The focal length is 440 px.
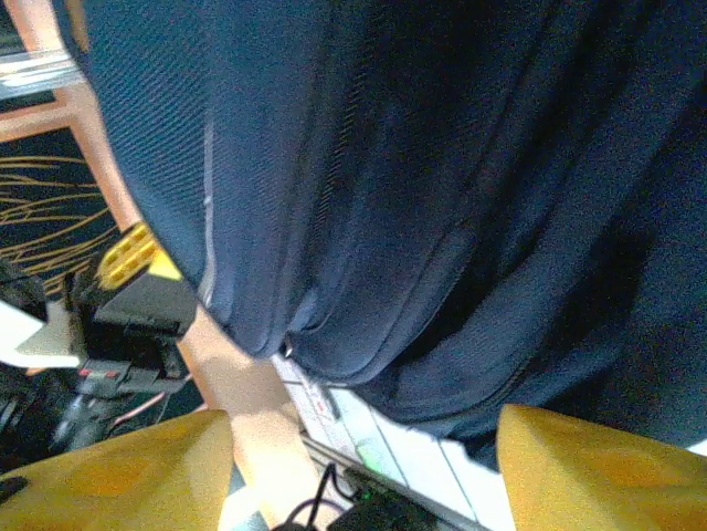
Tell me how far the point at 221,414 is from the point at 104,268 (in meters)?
0.226

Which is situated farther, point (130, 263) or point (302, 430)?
point (302, 430)

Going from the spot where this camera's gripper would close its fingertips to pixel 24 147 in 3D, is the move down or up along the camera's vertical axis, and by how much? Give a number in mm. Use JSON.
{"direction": "up", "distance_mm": 228}

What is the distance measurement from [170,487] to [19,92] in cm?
85.7

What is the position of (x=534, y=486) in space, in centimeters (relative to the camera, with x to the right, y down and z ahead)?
(3.2, 3.8, 7.6)

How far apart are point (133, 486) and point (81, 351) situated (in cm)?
22.0

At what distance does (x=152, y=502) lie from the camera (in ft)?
0.200

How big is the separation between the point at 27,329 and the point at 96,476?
218 millimetres

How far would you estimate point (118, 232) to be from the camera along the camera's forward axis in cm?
70.8

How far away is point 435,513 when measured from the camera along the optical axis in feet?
1.176

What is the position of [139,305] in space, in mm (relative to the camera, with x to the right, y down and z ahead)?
(-129, 22, 263)

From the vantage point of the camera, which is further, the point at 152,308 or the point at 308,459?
the point at 308,459

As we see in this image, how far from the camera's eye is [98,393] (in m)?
0.281

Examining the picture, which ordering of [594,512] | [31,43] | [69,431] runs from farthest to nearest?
[31,43], [69,431], [594,512]

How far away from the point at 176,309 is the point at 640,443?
0.260m

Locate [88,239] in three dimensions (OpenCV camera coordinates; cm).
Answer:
(-42.2, -4.9, 69.1)

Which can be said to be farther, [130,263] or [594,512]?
[130,263]

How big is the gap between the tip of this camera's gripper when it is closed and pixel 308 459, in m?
0.717

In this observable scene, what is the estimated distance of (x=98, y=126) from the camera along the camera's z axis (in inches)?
28.67

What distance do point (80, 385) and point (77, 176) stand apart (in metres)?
0.553

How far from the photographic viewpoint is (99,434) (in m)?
0.300

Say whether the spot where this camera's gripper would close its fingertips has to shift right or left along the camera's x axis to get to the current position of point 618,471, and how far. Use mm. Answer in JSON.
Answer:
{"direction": "right", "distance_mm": 40}

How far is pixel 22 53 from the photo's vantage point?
0.675 m

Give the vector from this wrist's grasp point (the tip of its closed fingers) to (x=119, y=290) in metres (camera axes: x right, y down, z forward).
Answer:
(-0.139, -0.023, 0.161)

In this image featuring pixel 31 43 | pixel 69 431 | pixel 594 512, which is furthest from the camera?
pixel 31 43

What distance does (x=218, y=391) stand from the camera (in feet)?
2.338

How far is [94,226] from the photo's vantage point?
0.697 metres
